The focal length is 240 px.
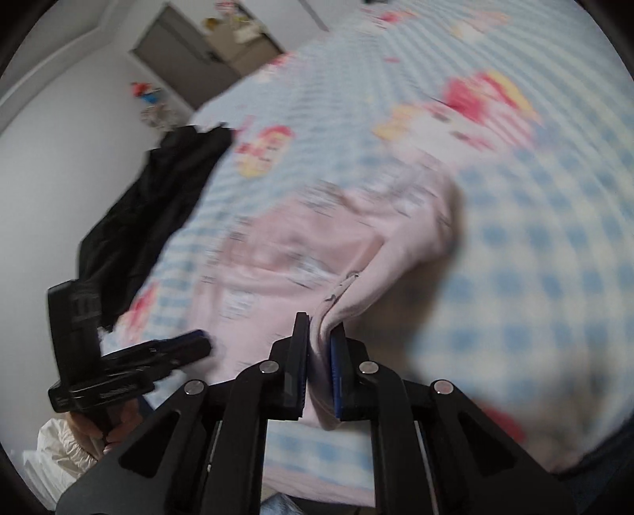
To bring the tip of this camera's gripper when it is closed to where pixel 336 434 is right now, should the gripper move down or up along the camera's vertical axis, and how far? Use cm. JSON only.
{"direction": "down", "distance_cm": 7.3}

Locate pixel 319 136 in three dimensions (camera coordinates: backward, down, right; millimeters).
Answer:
(-323, -182, 6)

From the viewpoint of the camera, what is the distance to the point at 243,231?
0.246 meters

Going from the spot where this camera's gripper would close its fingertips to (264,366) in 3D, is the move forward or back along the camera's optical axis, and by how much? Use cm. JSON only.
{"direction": "back", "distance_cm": 4.8}

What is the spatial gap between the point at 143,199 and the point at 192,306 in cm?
40.4

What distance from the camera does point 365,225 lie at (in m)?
0.176

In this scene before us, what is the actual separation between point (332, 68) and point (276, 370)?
1.891 feet

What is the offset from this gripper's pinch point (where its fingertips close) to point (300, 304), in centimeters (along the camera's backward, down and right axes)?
(-5.8, -0.4, -1.3)

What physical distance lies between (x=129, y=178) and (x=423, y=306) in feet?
8.887

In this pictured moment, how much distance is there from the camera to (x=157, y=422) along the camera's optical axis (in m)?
0.049

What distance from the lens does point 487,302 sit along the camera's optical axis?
110 millimetres

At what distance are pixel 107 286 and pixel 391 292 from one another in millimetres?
588

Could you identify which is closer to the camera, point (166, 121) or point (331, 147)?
point (331, 147)

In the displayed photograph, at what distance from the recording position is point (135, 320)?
350 millimetres

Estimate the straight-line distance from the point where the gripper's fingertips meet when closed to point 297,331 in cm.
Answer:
2.5

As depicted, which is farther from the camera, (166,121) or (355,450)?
(166,121)

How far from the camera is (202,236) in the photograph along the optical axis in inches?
13.12

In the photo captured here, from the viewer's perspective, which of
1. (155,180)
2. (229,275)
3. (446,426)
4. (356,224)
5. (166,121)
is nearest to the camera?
(446,426)

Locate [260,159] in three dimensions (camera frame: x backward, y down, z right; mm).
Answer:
(-369, -168, -91)

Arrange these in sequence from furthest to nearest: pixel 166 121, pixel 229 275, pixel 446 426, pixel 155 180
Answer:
pixel 166 121 → pixel 155 180 → pixel 229 275 → pixel 446 426

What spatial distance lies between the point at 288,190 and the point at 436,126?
18.6 centimetres

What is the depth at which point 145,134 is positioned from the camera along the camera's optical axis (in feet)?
6.423

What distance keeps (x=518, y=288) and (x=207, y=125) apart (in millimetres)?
1337

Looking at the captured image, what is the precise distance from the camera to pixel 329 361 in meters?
0.101

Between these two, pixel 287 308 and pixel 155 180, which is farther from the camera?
pixel 155 180

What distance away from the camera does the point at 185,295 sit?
28.6 centimetres

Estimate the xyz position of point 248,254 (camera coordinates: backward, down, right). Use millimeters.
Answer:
(-235, -8, -66)
